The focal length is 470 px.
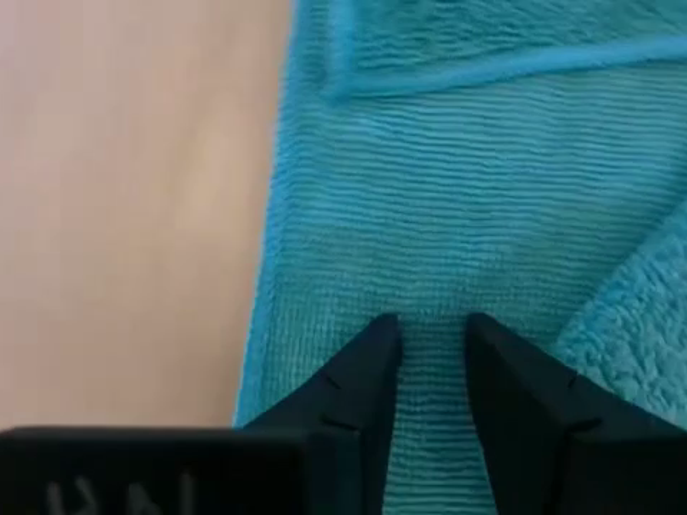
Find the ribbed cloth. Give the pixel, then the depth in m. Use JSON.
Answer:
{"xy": [431, 306], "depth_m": 0.102}

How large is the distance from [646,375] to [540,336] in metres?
0.024

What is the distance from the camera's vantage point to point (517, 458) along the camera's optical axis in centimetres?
7.1

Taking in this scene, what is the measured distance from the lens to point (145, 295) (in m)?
0.102

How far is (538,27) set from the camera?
103mm

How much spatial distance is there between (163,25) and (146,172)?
0.034 metres

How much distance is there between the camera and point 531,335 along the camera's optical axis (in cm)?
9.9

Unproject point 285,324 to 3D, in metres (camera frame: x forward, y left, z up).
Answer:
(0.101, 0.012, -0.014)

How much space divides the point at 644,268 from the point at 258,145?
8.9 cm

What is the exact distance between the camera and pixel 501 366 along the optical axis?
0.251ft

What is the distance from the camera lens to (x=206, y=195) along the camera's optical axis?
0.103 metres

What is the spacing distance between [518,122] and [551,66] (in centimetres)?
1.5

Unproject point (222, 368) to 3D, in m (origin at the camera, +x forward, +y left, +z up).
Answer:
(0.100, 0.025, -0.023)

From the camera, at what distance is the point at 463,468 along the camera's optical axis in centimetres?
9.8

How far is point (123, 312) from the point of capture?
102mm
